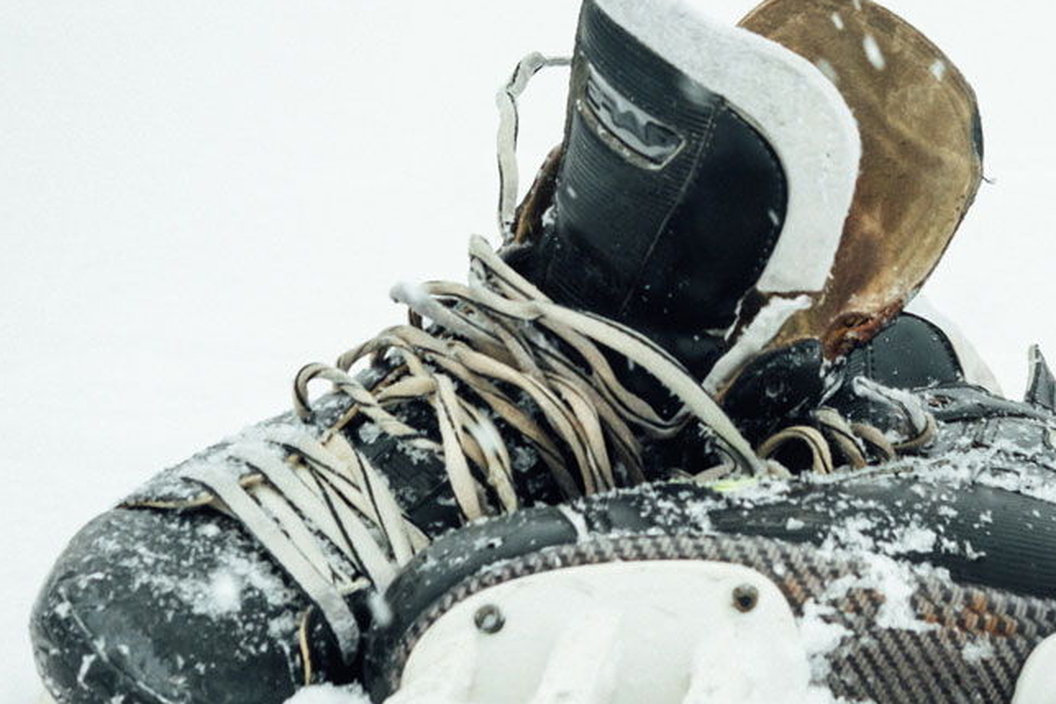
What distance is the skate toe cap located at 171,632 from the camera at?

The skate toe cap located at 171,632 sits about 82.2 cm away.

